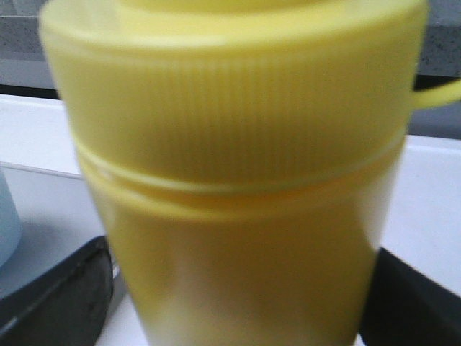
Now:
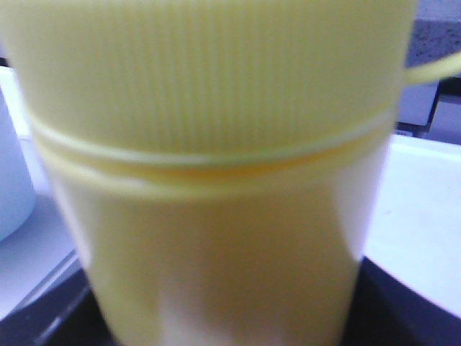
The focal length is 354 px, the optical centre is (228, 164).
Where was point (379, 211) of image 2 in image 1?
hidden
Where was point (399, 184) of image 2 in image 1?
hidden
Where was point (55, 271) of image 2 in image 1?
hidden
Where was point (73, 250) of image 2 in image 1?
hidden
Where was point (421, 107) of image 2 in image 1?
hidden
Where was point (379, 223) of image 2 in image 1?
hidden
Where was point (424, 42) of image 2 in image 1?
hidden
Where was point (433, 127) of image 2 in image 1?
hidden
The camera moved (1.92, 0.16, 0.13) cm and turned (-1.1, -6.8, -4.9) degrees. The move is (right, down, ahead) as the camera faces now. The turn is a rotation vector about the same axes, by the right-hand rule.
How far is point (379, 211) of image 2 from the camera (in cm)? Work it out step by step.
Match in image 1: hidden, so can't triangulate
Depth by eye ≈ 23.4 cm
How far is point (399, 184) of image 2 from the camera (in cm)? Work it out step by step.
Match in image 1: hidden, so can't triangulate
Depth by eye ≈ 25.4 cm
